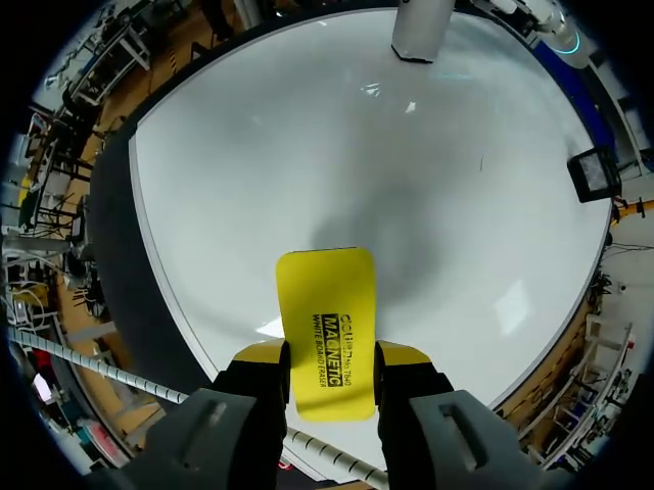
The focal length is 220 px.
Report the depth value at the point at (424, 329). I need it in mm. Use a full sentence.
The depth of the point at (424, 329) is 163 mm.

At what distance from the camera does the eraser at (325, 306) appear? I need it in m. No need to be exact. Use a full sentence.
The camera sees the eraser at (325, 306) at a depth of 0.10 m.

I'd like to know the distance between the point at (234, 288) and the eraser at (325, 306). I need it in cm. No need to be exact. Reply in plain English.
Straight-line distance, the point at (234, 288) to the eraser at (325, 306): 11 cm.

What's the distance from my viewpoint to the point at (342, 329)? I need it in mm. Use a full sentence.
The range from the camera to the point at (342, 329) is 95 mm.

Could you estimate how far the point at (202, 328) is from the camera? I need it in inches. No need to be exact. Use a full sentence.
The depth of the point at (202, 328) is 7 in.

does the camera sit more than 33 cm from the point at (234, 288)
no

